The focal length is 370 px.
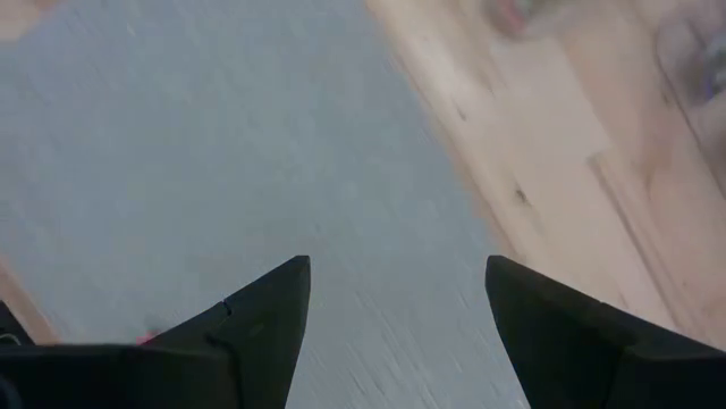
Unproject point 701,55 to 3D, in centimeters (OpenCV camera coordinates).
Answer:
(24.1, -10.7, 26.0)

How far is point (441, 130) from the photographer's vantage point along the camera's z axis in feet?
0.901

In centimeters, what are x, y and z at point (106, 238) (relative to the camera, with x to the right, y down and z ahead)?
(-21.8, 2.8, 30.7)

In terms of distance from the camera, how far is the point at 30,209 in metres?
0.308

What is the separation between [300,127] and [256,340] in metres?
0.234

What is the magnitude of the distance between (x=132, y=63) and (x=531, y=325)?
0.329 metres

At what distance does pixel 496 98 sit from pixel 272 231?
7.97 inches

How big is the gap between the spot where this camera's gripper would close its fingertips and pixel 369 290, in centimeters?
21.3

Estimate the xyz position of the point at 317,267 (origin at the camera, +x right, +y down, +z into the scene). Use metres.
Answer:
(-0.040, 0.053, 0.315)

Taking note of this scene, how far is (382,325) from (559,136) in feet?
0.693

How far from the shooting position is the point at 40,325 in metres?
0.322

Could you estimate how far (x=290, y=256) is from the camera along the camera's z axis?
31.0 centimetres

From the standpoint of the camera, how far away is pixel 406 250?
30.7 centimetres

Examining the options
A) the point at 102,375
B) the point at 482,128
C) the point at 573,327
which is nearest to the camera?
the point at 102,375

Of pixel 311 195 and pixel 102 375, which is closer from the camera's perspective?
pixel 102 375

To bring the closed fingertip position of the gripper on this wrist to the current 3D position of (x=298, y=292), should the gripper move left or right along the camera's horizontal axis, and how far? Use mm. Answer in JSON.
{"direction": "left", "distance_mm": 27}

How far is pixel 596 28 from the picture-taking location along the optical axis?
0.258m

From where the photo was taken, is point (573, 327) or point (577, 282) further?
point (577, 282)

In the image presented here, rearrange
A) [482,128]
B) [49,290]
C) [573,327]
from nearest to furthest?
[573,327] → [482,128] → [49,290]

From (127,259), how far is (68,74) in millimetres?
156

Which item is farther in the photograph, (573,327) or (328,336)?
(328,336)

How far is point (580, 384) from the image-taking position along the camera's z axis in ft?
0.220

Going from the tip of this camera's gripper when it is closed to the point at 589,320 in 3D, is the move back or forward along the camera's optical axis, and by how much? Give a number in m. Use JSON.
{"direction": "back", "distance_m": 0.043}

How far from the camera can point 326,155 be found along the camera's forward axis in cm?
28.6

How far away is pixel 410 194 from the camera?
28.6cm

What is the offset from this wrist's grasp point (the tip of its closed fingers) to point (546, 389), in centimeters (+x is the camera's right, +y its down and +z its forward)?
(2.8, 2.1, -3.2)

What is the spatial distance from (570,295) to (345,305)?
0.842 feet
